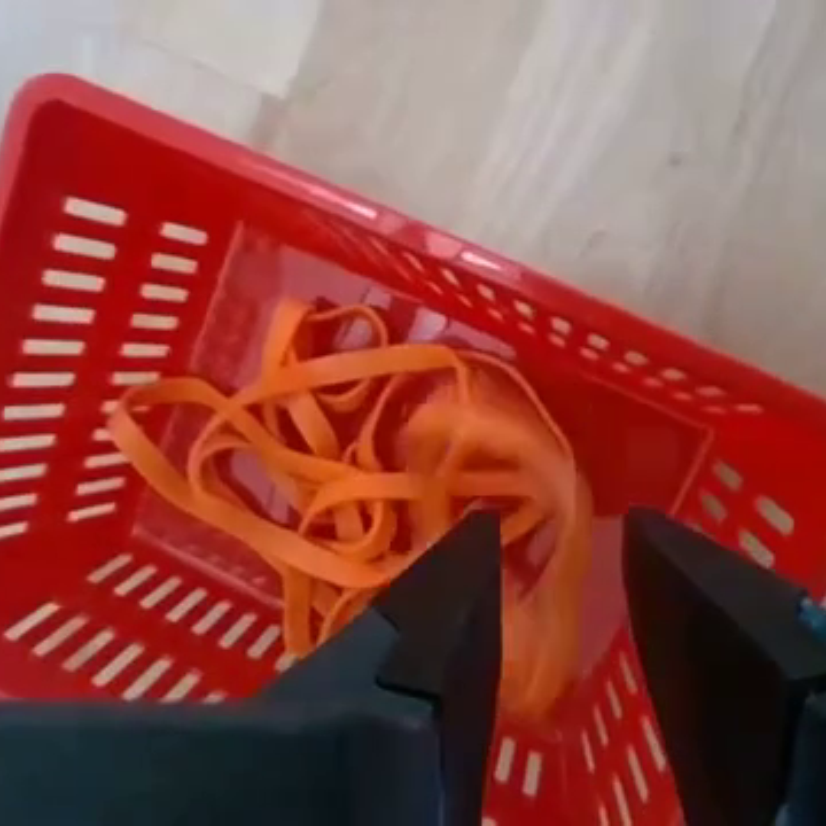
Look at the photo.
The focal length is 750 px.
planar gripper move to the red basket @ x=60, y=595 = Left 11 centimetres, down 4 centimetres.
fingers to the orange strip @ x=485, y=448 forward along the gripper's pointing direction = 6 centimetres.
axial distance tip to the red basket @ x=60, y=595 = 4 centimetres.
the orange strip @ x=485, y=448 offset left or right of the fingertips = Left 1 centimetre.
